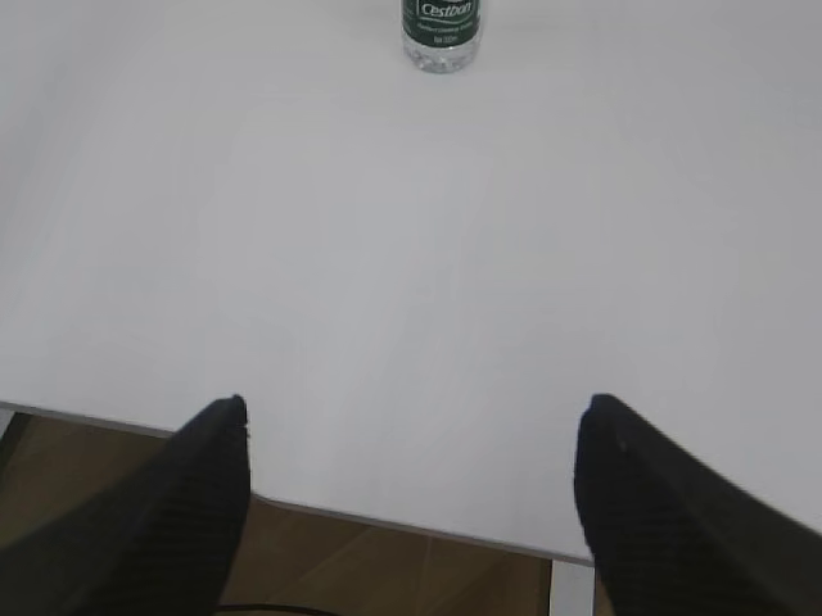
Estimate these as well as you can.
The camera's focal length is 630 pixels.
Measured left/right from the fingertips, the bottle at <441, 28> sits 0.031 m right.
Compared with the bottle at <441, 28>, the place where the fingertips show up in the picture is lower.
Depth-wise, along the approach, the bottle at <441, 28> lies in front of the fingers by 0.379 m.
